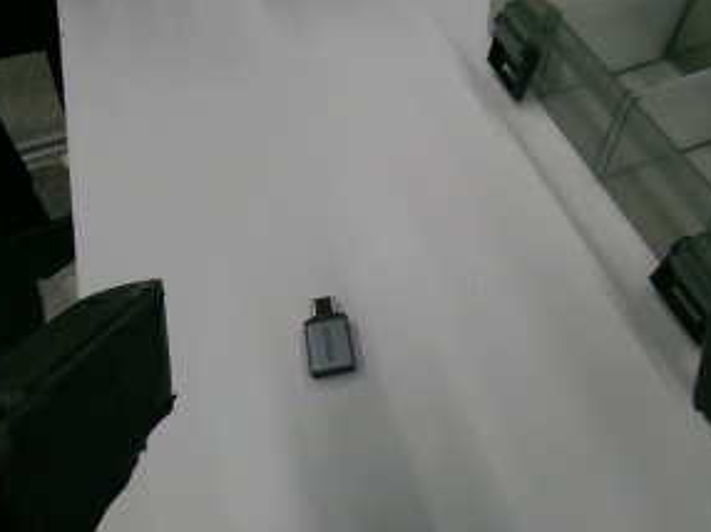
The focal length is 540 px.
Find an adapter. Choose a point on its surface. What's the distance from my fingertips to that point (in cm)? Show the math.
Where the fingertips would meet: at (419, 287), depth ≈ 11.2 cm
Adapter: at (331, 341), depth ≈ 17.2 cm
Forward = object depth - fingertip depth = 17.2 - 11.2 = 6.0 cm
Right of the fingertips ≈ -2.3 cm
Down from the fingertips ≈ 2.1 cm
Distance = √(forward² + right² + down²) = √(6.0² + (-2.3)² + 2.1²) = 6.8 cm
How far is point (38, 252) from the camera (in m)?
0.410
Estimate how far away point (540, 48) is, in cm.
20.5
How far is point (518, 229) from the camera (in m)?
0.198
